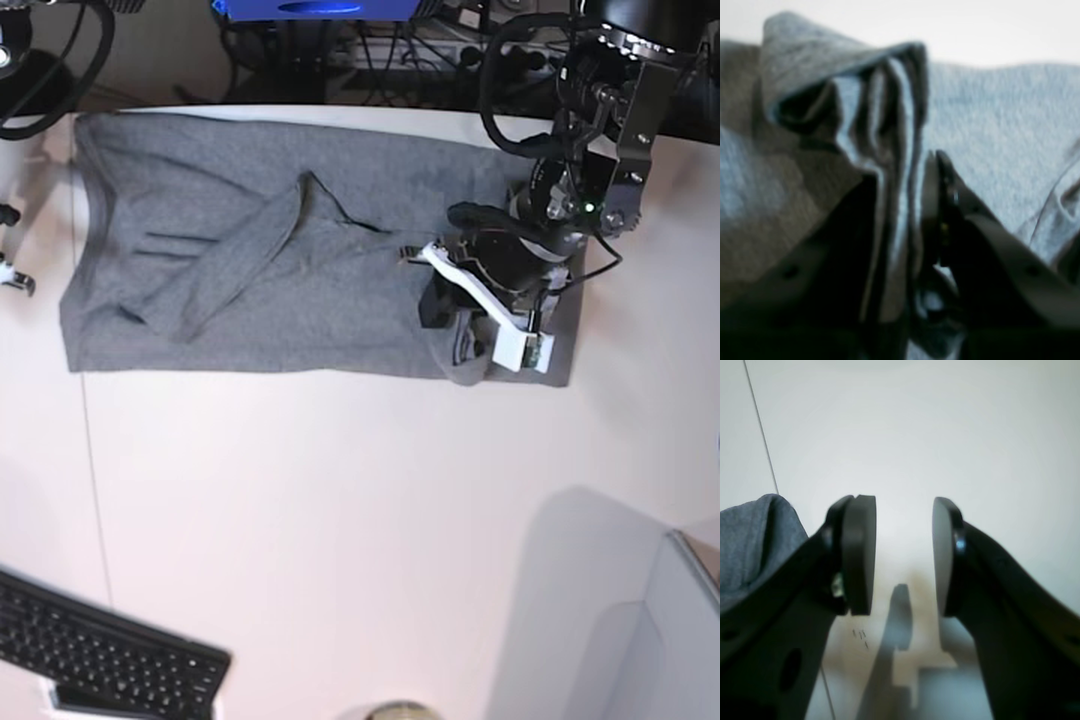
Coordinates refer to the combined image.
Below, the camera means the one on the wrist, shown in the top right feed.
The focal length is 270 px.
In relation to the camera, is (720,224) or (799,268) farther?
(720,224)

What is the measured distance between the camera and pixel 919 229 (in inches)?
3.63

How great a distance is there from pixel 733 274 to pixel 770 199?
0.035 meters

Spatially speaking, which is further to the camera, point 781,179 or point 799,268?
point 781,179

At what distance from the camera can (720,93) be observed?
0.129m

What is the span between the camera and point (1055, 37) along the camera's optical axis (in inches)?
7.89

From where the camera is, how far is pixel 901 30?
16.2cm

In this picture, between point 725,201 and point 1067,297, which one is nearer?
point 1067,297

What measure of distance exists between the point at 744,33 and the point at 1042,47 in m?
0.192

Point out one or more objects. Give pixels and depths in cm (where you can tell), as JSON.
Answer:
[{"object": "table", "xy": [1039, 30], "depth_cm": 19.6}, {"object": "t-shirt", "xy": [1030, 160]}]

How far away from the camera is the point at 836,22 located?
0.496 ft

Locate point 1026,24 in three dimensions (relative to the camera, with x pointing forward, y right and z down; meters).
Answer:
(0.192, 0.092, -0.113)

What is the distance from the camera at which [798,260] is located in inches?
2.64

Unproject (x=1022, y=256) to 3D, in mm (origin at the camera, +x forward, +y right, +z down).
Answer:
(65, 30, 19)

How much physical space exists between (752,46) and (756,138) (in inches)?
1.81

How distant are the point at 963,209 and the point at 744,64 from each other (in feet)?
0.402

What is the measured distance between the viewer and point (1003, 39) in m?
0.184

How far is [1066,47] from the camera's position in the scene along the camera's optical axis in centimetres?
20.3
